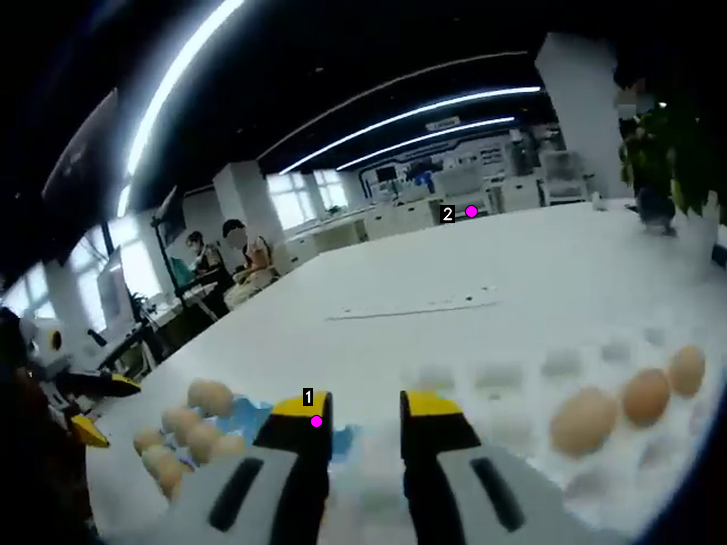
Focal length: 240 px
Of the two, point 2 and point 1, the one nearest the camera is point 1.
